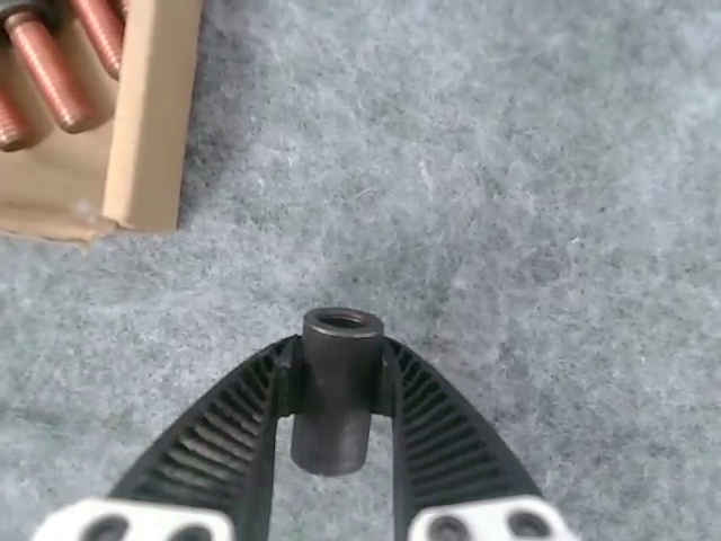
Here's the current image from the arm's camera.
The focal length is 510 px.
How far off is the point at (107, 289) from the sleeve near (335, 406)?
3 inches
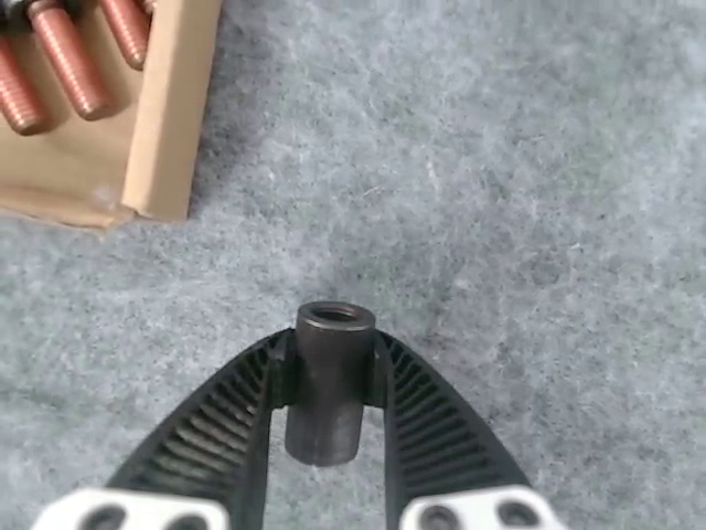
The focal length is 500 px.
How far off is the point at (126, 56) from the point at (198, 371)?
4 inches
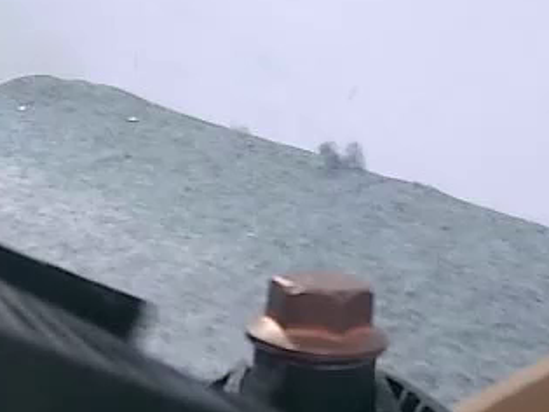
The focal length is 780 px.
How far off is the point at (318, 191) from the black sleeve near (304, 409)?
15 inches
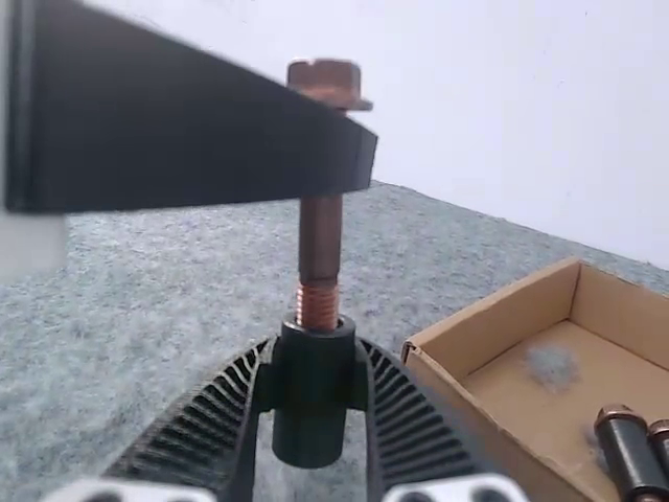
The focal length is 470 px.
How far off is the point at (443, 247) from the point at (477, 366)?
6 inches
